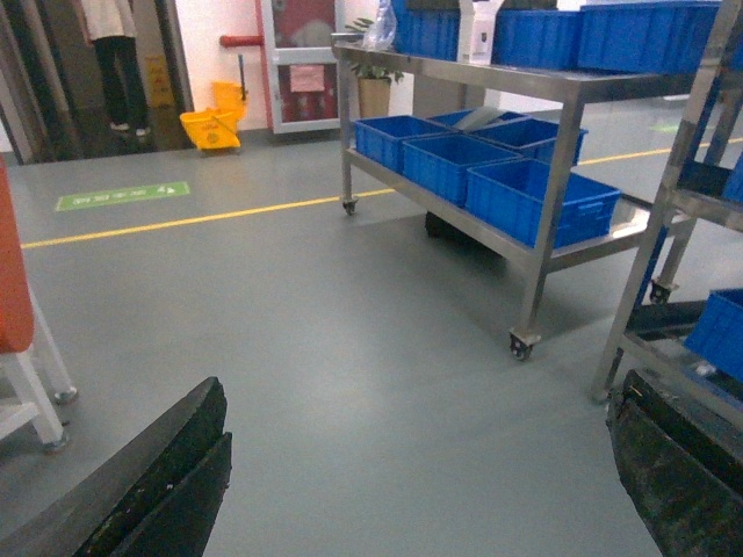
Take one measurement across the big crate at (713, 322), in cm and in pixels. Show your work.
True size: about 19.0 cm
Edges: (713, 291), (713, 364)
Apparent size = 364 - 291 = 73 px
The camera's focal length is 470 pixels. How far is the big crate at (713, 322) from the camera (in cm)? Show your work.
Distance from the camera = focal length * true size / apparent size = 470 * 19.0 / 73 = 122.3 cm
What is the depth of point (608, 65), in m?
1.45
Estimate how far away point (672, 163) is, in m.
1.08
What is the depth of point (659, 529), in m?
0.09
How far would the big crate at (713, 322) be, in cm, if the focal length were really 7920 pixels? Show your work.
Distance from the camera = focal length * true size / apparent size = 7920 * 19.0 / 73 = 2061.4 cm
